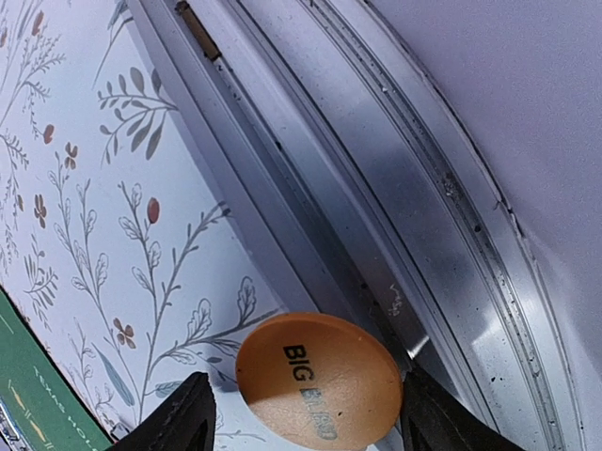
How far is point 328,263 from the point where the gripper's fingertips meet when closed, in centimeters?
4.1

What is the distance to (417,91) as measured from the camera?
10.4 cm

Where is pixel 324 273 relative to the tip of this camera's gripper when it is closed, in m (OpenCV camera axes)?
(0.005, -0.037, 0.002)

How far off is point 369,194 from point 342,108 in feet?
0.11

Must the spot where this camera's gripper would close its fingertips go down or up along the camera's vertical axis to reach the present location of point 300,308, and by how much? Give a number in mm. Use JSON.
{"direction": "up", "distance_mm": 29}

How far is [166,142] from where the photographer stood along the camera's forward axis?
0.281ft

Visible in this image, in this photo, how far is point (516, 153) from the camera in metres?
0.09

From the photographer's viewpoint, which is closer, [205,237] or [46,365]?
[205,237]

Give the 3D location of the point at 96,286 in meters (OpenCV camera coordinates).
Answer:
(-0.085, 0.026, 0.112)

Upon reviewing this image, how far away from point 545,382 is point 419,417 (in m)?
0.08

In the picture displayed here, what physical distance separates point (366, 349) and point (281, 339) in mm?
21

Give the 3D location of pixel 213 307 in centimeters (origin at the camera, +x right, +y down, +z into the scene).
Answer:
(-2.6, 2.5, 9.0)

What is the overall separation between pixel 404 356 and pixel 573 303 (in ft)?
0.25

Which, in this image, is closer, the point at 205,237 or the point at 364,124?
the point at 205,237

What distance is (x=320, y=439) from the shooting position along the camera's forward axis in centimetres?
8.0

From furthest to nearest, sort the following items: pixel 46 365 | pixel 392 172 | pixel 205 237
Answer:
pixel 46 365, pixel 392 172, pixel 205 237

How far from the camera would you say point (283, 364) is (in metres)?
0.08

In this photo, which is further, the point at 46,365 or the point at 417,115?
the point at 46,365

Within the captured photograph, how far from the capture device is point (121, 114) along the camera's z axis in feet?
0.30

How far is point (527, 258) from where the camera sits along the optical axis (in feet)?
0.33

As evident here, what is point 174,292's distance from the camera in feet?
0.31

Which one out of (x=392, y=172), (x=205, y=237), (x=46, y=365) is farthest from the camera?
(x=46, y=365)

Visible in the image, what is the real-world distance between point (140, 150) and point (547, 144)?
13.8 centimetres

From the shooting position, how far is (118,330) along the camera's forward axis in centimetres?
11.1

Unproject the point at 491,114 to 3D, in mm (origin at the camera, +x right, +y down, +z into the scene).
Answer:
(67, -39, 95)

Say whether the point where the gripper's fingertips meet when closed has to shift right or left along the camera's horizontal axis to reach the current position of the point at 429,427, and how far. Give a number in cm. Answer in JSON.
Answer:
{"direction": "right", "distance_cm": 3.3}

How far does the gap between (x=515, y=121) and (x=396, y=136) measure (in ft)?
0.15
